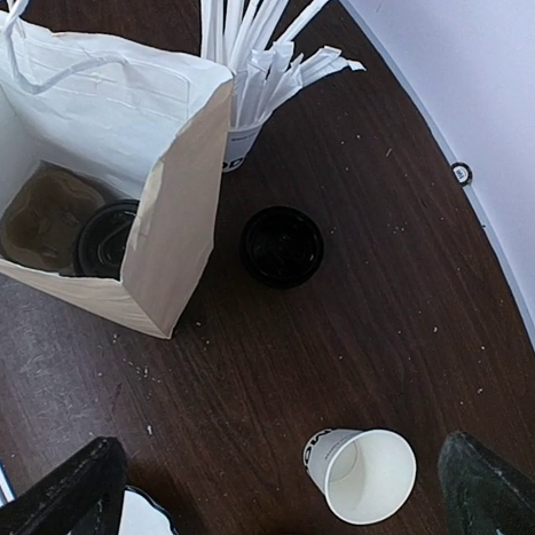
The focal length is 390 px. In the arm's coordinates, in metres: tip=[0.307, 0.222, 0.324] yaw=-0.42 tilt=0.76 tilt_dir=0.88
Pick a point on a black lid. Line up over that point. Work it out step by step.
Black lid: at (283, 248)
Where the gripper would land: (209, 402)
Error right in the picture ~ 0.077 m
Error up in the picture ~ 0.167 m
Picture right, in the arm's axes = (cos(yaw), sin(yaw)) = (cos(-0.42), sin(-0.42)) = (0.913, -0.408)
Picture up, in the arm's axes = (-sin(yaw), cos(yaw)) = (0.408, 0.913)
Move = error right * picture right + error up * picture up = 0.077 * (0.913, -0.408) + 0.167 * (0.408, 0.913) = (0.138, 0.121) m
Goal = tip + move = (0.307, 0.222) + (0.138, 0.121) = (0.445, 0.343) m
Length of the move = sqrt(0.138**2 + 0.121**2) = 0.184 m
Lined up before moving (within 0.02 m)? 0.184 >= 0.02, so no
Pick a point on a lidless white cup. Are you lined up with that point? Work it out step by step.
Lidless white cup: at (377, 472)
Where the gripper would land: (209, 402)
Error right in the picture ~ 0.142 m
Error up in the picture ~ -0.067 m
Picture right, in the arm's axes = (cos(yaw), sin(yaw)) = (cos(-0.42), sin(-0.42)) = (0.913, -0.408)
Picture up, in the arm's axes = (-sin(yaw), cos(yaw)) = (0.408, 0.913)
Move = error right * picture right + error up * picture up = 0.142 * (0.913, -0.408) + (-0.067) * (0.408, 0.913) = (0.102, -0.119) m
Goal = tip + move = (0.307, 0.222) + (0.102, -0.119) = (0.409, 0.103) m
Length of the move = sqrt(0.102**2 + (-0.119)**2) = 0.157 m
Lined up (within 0.02 m)? 0.157 >= 0.02, so no
